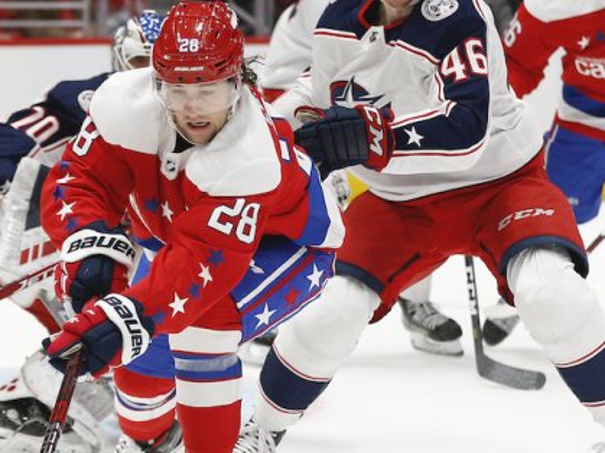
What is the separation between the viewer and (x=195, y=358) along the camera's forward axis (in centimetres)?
543

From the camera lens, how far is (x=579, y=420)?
7.42 m

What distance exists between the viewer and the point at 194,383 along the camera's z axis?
5414 mm

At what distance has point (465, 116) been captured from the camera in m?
5.88

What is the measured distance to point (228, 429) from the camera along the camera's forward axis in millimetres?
5531

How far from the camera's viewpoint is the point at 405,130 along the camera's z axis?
19.2ft

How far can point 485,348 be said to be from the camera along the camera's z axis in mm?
9133

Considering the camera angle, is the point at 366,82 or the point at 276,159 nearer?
the point at 276,159

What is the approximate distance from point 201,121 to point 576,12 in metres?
3.49

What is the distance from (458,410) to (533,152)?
131 centimetres

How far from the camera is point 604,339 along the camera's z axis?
588cm

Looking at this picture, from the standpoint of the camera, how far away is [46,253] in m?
6.92

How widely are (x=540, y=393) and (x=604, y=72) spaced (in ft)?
3.62

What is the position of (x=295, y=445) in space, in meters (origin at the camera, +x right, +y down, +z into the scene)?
(-0.01, 0.45, 7.03)

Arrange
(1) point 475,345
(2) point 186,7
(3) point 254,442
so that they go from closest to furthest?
(2) point 186,7 < (3) point 254,442 < (1) point 475,345

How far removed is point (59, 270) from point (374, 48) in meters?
1.02

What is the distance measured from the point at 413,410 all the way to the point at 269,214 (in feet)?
7.81

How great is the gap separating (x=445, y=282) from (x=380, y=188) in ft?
15.9

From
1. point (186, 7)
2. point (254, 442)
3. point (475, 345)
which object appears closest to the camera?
point (186, 7)

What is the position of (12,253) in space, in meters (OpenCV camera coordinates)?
(-0.58, 0.05, 6.88)

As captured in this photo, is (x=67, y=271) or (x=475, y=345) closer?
(x=67, y=271)

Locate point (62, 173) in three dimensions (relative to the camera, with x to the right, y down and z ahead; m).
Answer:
(-0.42, -0.09, 5.98)

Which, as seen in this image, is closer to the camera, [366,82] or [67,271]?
[67,271]
